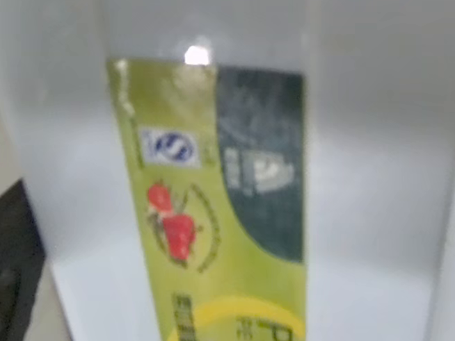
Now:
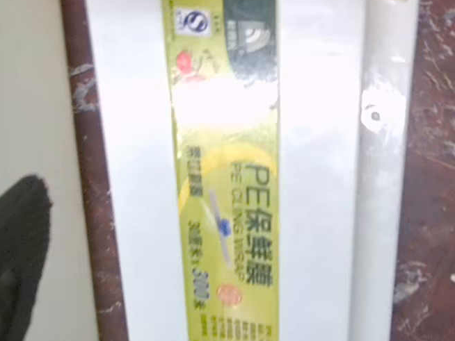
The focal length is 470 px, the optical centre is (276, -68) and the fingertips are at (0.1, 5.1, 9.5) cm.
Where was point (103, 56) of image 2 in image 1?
[34, 180]
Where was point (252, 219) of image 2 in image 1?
out of view
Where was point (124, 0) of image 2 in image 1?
[58, 106]
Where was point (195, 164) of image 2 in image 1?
[185, 314]
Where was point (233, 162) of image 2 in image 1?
[239, 318]
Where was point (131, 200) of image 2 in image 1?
out of view
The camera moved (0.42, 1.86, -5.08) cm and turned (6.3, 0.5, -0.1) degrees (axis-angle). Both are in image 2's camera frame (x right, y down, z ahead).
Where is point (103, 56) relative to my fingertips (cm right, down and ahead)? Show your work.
In image 1: (34, 180)
Lens distortion: small
Corrected for the turn = (34, 180) rotated by (-6.3, -0.5, 0.1) degrees = (11, 251)
Parallax in y = 251 - 56 = 195 px
Pixels from centre = 251 - (-68) = 319 px
Depth = (focal length * move down - pixels from centre * move ahead) / parallax = (470 * 1.86 - 319 * (-5.08)) / 195 = (874.2 - (-1620.52)) / 195 = 2494.72 / 195 = 12.8 cm
Right of the camera ~ -4.7 cm
Down from the camera ~ 3.2 cm
Offset = (right, down, depth) - fingertips = (-4.7, 3.2, 12.8) - (0.1, 5.1, 9.5) = (-4.8, -1.9, 3.3) cm
Would the fingertips close on that exact spot? no
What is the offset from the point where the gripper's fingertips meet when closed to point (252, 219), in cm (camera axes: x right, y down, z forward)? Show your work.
In image 1: out of view, so can't triangulate
Depth by eye ~ 13.8 cm
Right of the camera ~ -0.7 cm
Down from the camera ~ 7.9 cm
Offset = (right, down, depth) - fingertips = (-0.7, 7.9, 13.8) - (0.1, 5.1, 9.5) = (-0.8, 2.8, 4.3) cm
Would the fingertips close on that exact spot? no
